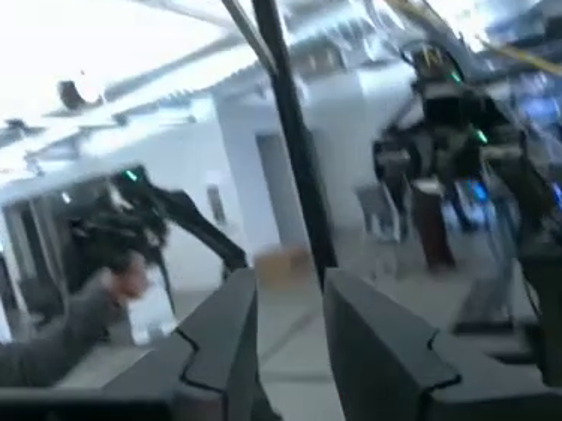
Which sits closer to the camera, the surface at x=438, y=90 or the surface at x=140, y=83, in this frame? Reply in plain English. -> The surface at x=438, y=90, by the look of it.
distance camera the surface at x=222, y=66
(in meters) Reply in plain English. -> Estimated at 4.0 meters.
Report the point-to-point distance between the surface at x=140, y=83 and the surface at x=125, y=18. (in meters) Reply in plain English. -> My estimate is 1.0 meters.
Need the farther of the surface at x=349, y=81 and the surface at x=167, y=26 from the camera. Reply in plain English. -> I'd go with the surface at x=349, y=81.
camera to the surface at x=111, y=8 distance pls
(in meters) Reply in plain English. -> Estimated at 2.9 meters.
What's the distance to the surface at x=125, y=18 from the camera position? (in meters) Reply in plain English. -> Roughly 3.1 meters from the viewpoint.
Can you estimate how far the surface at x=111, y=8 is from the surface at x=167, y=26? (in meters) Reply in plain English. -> About 0.5 meters apart.
